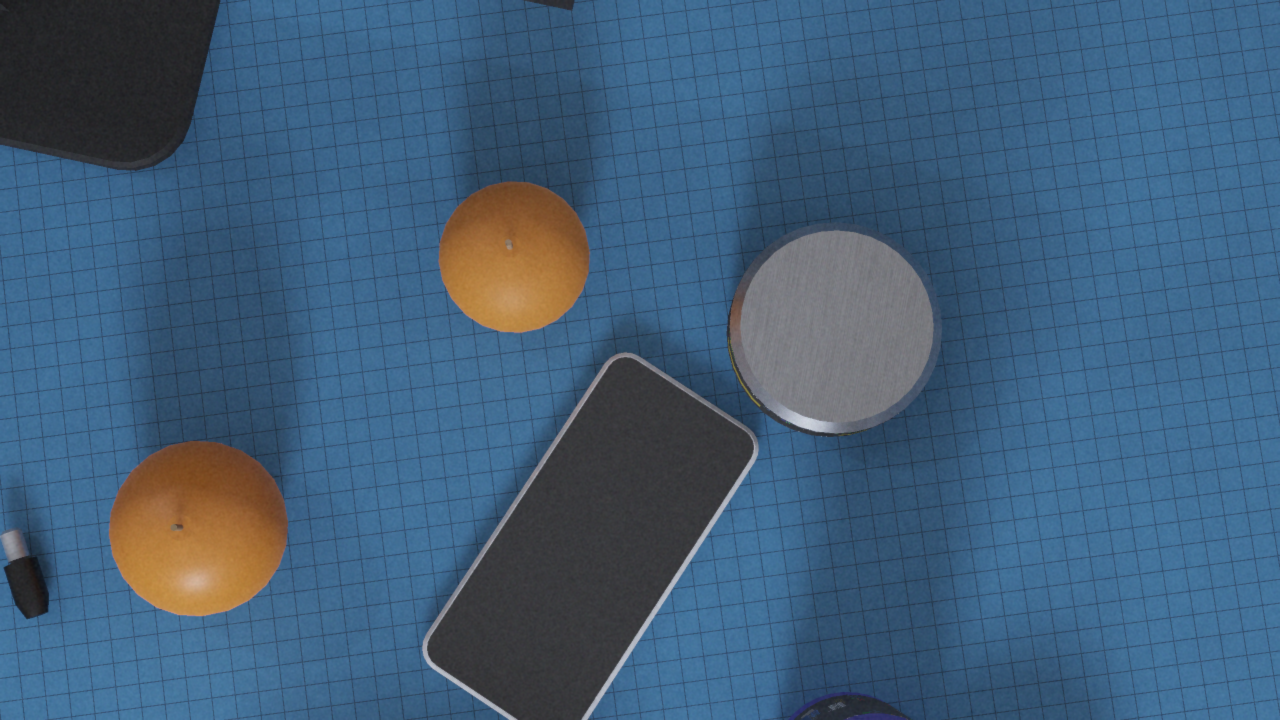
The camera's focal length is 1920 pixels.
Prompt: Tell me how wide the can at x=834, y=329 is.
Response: ~8.6 centimeters

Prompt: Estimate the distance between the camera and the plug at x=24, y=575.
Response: ~77.6 centimeters

